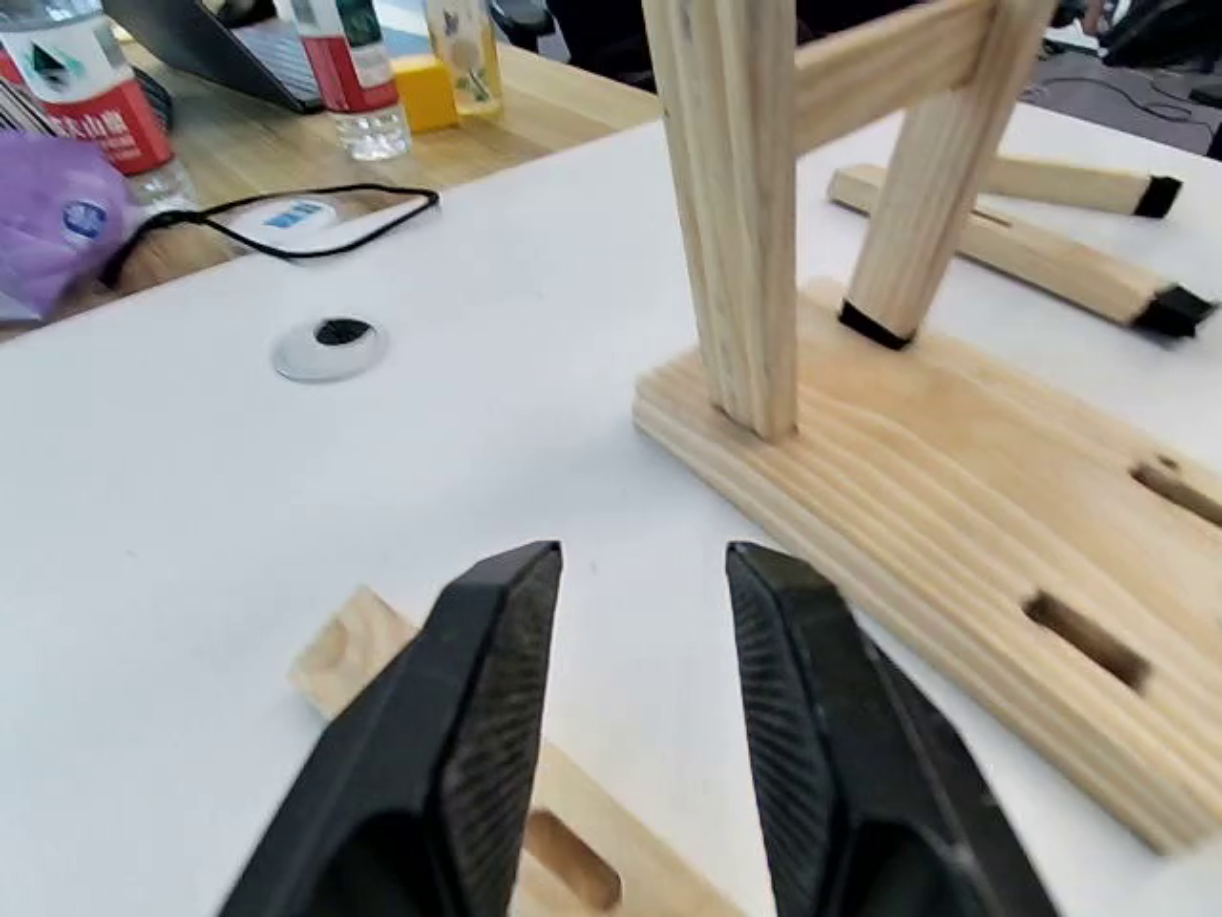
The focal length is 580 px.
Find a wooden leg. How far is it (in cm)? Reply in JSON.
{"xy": [951, 132], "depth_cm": 22.0}
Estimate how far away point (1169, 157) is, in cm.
48.4
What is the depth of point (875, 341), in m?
0.285
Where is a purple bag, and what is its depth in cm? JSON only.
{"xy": [69, 211], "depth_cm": 37.1}
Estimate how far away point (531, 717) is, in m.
0.079
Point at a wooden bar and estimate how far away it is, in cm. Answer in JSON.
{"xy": [892, 62], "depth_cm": 18.0}
